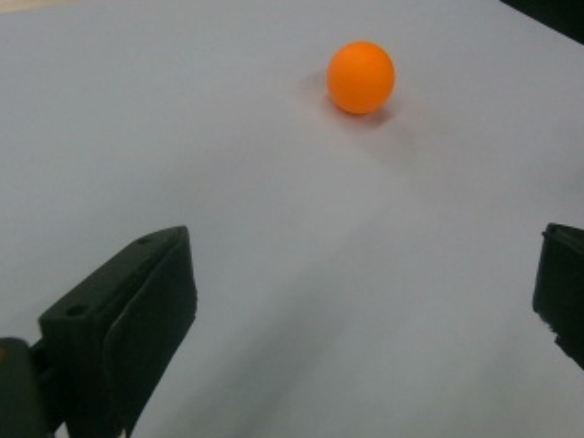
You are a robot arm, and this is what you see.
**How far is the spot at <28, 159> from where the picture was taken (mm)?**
189

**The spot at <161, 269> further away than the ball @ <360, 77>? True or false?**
false

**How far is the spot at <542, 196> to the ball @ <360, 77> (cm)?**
12.5

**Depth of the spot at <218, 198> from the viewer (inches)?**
7.4

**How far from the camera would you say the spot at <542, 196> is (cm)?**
21.6

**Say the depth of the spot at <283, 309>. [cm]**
15.9

